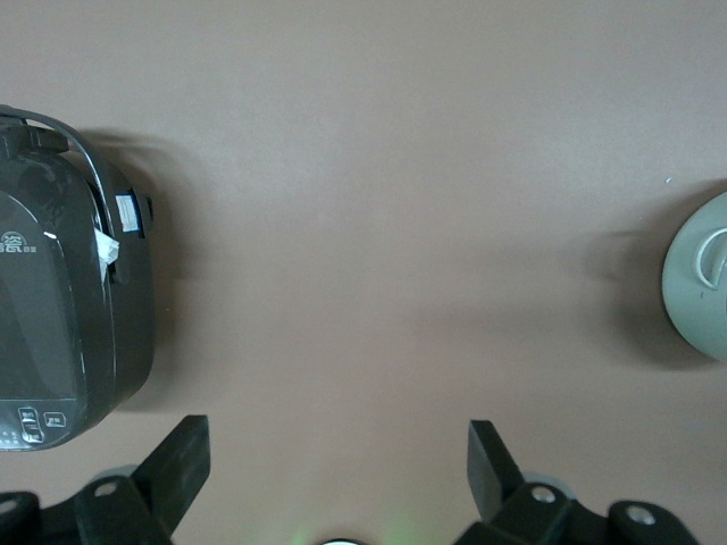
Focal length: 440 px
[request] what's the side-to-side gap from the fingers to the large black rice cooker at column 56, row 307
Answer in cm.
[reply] Left by 31.9 cm.
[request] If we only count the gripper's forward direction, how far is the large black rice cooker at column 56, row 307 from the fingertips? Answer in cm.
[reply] 29.8 cm.
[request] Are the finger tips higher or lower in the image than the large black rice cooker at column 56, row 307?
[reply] Lower.
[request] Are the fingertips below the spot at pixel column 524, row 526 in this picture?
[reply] No.
